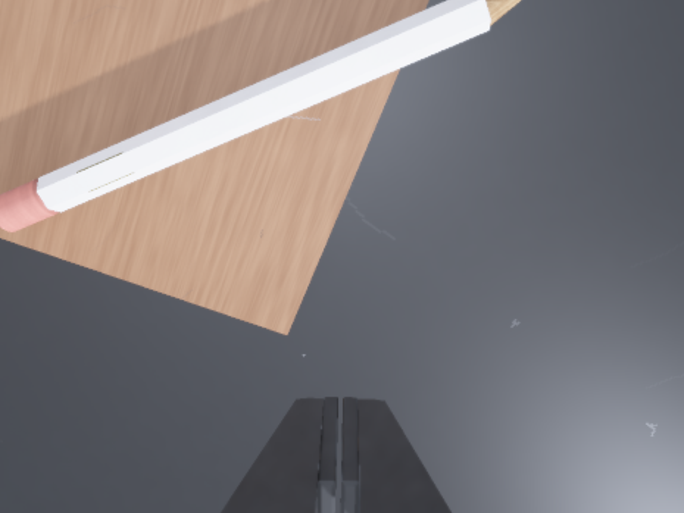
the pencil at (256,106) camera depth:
15 centimetres.
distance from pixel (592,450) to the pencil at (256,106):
16 centimetres.
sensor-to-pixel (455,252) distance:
17 centimetres.
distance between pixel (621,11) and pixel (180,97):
11 centimetres.
